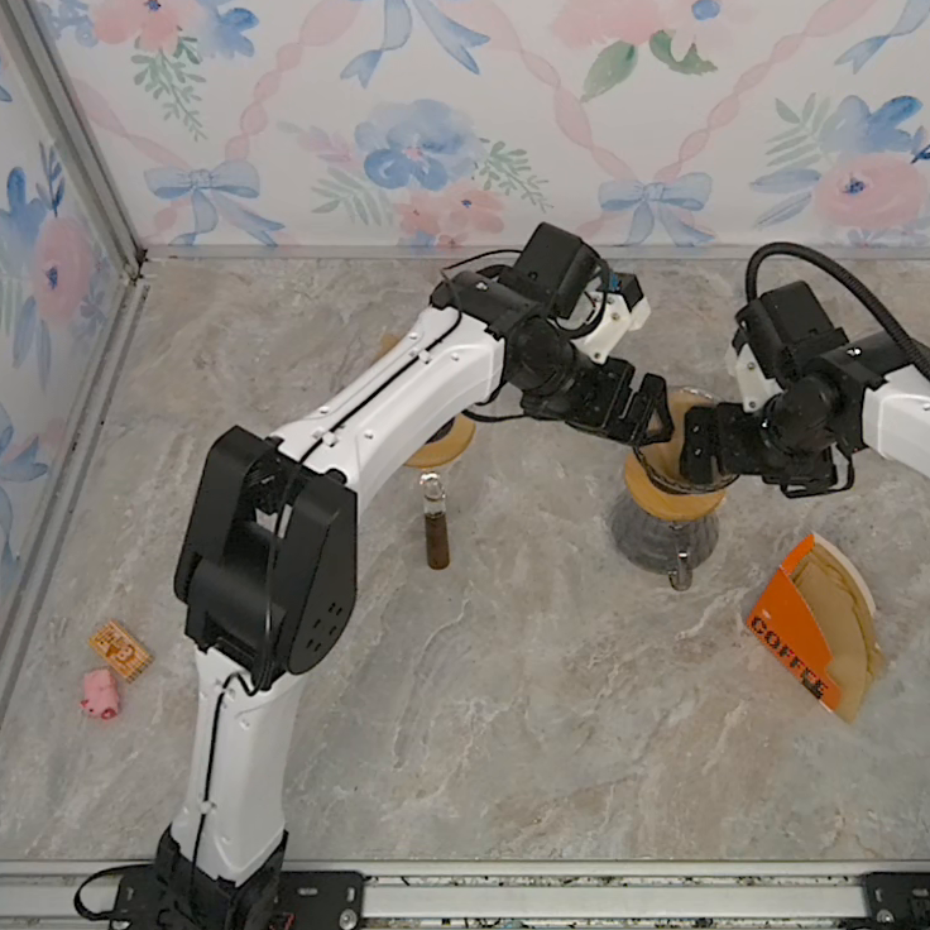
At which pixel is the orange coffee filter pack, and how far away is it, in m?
(819, 621), 0.865 m
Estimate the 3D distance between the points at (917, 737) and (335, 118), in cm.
90.3
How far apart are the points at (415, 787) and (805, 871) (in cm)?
33.8
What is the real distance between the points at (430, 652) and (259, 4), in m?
0.703
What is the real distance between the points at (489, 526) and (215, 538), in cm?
47.6
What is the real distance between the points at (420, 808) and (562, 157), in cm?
74.6
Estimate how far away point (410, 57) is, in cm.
106.7
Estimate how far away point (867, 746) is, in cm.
85.2
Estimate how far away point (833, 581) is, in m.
0.854
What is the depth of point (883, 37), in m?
1.055
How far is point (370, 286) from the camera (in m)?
1.217
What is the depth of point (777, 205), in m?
1.239
